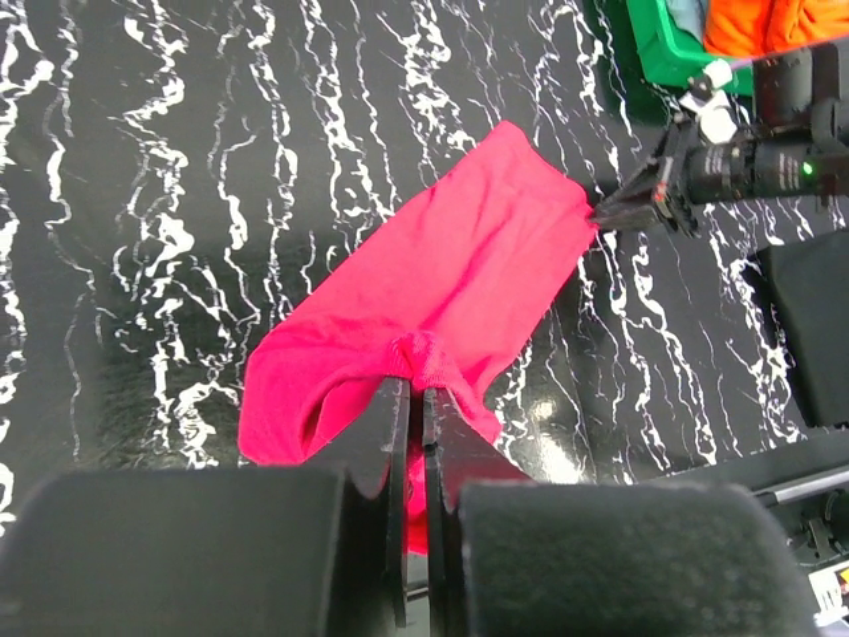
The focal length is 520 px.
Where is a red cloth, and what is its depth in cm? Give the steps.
Pixel: (434, 305)
Edges: (351, 257), (483, 394)
Size in pixels = sqrt((483 - 351)^2 + (394 - 257)^2) = 190 px
Actual size ≈ 17.6 cm
Depth = focal length * actual size / size in pixels = 520 * 17.6 / 190 = 48.2 cm
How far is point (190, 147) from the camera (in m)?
0.474
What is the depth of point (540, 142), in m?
0.583
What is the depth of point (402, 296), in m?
0.473
